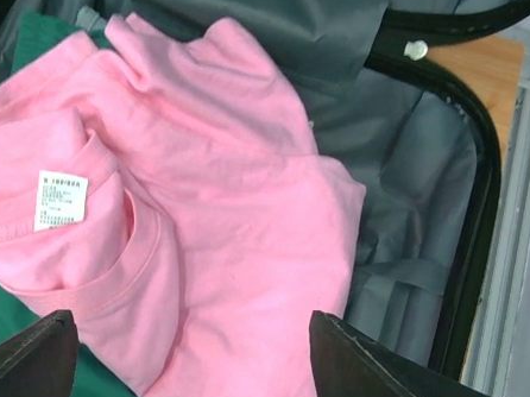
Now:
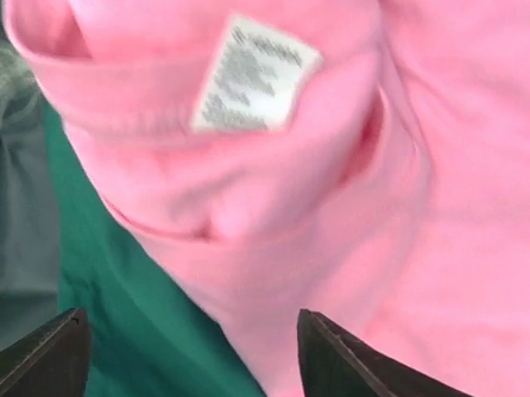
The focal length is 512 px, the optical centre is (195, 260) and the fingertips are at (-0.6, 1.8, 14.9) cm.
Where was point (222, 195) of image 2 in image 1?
[62, 262]
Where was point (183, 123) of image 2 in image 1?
[31, 228]
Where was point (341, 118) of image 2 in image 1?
[109, 206]
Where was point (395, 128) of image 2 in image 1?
[139, 206]
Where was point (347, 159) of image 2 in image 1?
[125, 228]
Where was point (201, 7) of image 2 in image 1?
[25, 173]
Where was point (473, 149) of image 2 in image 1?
[194, 210]
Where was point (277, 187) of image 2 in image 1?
[89, 249]
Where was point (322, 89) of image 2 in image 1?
[96, 195]
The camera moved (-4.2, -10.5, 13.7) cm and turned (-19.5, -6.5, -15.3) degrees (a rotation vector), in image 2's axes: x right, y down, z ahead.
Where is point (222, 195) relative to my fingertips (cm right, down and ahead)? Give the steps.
Match in image 1: (62, 262)
Lens distortion: small
With the camera's turn undone = (62, 262) rotated by (19.5, 6.5, 15.3) degrees = (144, 55)
Shift in y = 55 - 195 = -140 px
Pixels from centre = 55 - 260 = -205 px
Depth = (focal length * move down - pixels from centre * move ahead) / shift = (512 * (-10.5) - (-205) * 13.7) / (-140) = (-5376 - (-2808.5)) / (-140) = -2567.5 / (-140) = 18.3 cm
Right of the camera = (x - centre x) * depth / focal length = (222 - 195) * 18.3 / 512 = 1.0 cm
Down from the camera = (y - centre y) * depth / focal length = (195 - 260) * 18.3 / 512 = -2.3 cm
From the fingertips = (right, down, depth) - fingertips = (1.0, -2.3, 18.3) - (-0.6, 1.8, 14.9) = (1.6, -4.1, 3.4) cm
Between the fingers? no
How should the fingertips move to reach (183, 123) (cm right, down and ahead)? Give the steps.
Match in image 1: (31, 228)
Lens distortion: small
With the camera's turn undone = (31, 228) rotated by (19.5, 6.5, 15.3) degrees = (120, 9)
Shift in y = 9 - 123 = -114 px
Pixels from centre = 9 - 260 = -251 px
Depth = (focal length * move down - pixels from centre * move ahead) / shift = (512 * (-10.5) - (-251) * 13.7) / (-114) = (-5376 - (-3438.7)) / (-114) = -1937.3 / (-114) = 17.0 cm
Right of the camera = (x - centre x) * depth / focal length = (183 - 195) * 17.0 / 512 = -0.4 cm
Down from the camera = (y - centre y) * depth / focal length = (123 - 260) * 17.0 / 512 = -4.5 cm
From the fingertips = (right, down, depth) - fingertips = (-0.4, -4.5, 17.0) - (-0.6, 1.8, 14.9) = (0.2, -6.3, 2.1) cm
Between the fingers? no
